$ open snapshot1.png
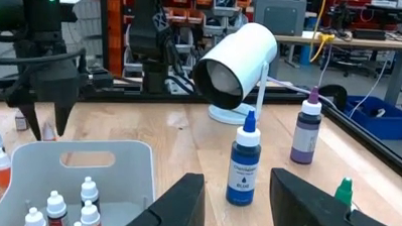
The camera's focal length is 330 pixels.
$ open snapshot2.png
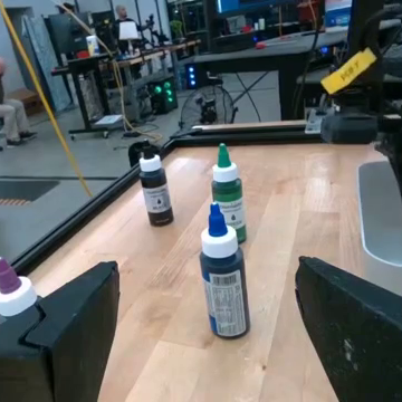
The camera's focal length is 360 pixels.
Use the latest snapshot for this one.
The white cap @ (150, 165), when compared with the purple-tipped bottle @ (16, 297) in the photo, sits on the right.
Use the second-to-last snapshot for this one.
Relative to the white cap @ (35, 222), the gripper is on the right.
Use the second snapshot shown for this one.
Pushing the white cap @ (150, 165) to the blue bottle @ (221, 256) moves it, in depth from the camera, closer
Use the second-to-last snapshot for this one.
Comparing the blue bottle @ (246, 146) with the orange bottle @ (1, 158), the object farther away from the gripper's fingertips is the orange bottle.
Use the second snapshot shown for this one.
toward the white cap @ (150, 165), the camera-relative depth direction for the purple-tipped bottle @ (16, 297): farther
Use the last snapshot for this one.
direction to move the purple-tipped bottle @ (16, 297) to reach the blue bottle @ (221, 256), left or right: right
